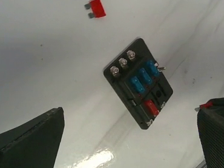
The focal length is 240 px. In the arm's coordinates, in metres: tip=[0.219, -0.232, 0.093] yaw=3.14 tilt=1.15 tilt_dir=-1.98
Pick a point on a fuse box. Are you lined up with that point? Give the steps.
Fuse box: pixel (139, 84)
Where the gripper would land, going straight down: (61, 110)
Error right in the image ≈ 0.070 m
Error up in the image ≈ 0.026 m
Image right, in the arm's axes = (cos(yaw), sin(yaw)) = (cos(3.14), sin(3.14)) = (-1.000, 0.002)
Image up, in the arm's axes = (-sin(yaw), cos(yaw)) = (-0.002, -1.000)
Move = error right × image right + error up × image up = 0.070 × (-1.000, 0.002) + 0.026 × (-0.002, -1.000) = (-0.070, -0.026) m
Goal = tip + move = (0.219, -0.232) + (-0.070, -0.026) = (0.149, -0.258) m
Distance to move = √((-0.070)² + (-0.026)²) = 0.075 m
Lined up (within 0.02 m)? 0.075 ≥ 0.02, so no
